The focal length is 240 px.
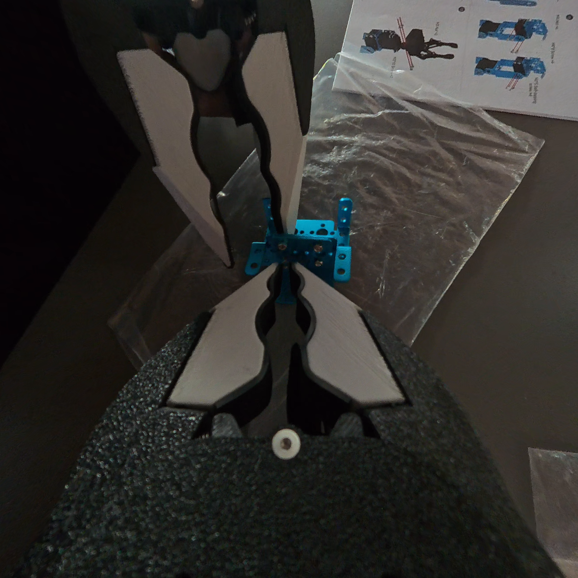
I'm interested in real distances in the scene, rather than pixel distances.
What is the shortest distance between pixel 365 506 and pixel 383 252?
0.498 feet

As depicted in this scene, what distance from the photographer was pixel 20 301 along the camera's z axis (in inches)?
6.60

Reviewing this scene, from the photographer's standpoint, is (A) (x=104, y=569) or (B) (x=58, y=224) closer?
(A) (x=104, y=569)

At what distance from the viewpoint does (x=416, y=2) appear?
0.216m

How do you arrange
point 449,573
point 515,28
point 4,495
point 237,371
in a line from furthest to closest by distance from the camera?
point 515,28 > point 4,495 > point 237,371 > point 449,573

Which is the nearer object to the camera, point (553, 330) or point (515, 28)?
point (553, 330)

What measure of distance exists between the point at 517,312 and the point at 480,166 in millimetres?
108

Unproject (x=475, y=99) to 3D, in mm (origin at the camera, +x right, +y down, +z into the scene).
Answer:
(147, -150, 192)

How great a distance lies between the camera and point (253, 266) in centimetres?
14.5

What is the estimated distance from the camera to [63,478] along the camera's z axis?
0.490ft

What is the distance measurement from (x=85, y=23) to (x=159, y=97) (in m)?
0.029

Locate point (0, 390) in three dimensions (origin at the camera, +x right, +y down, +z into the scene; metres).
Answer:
(-0.195, 0.069, 0.164)

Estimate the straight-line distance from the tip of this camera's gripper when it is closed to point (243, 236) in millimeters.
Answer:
48

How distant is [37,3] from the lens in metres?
0.126

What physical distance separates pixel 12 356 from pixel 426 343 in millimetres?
281

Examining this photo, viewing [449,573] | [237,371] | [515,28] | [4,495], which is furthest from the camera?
[515,28]

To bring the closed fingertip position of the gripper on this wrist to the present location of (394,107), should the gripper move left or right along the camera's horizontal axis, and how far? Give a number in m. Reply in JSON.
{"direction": "right", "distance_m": 0.086}

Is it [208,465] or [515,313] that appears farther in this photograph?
[515,313]

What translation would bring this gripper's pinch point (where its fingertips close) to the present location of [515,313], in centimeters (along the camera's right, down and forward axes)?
(14.7, 3.1, 0.4)

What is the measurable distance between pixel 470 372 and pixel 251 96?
0.196m

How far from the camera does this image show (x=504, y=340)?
15.3 centimetres

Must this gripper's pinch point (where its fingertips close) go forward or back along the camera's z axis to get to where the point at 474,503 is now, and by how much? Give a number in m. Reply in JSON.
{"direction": "back", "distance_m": 0.106}

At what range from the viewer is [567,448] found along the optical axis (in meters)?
0.138

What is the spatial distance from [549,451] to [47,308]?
335 millimetres

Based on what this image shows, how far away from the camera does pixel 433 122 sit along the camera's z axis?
0.189 meters

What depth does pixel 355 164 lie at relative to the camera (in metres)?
0.186

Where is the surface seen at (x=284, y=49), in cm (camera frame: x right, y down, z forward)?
(-0.2, -10.9, 11.0)
